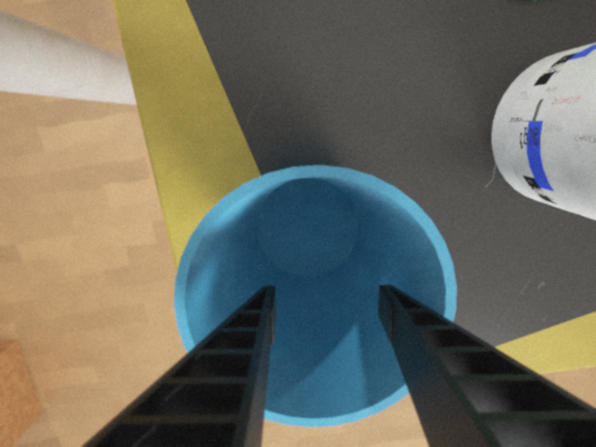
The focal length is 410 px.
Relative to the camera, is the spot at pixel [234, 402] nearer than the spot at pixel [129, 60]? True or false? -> true
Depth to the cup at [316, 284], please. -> 0.199 metres
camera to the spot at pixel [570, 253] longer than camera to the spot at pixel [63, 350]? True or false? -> false
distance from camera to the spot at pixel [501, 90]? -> 0.190 metres
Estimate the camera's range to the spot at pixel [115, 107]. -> 1.029 metres
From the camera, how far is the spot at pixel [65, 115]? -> 1.033 metres
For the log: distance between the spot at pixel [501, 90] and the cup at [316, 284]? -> 0.124 metres
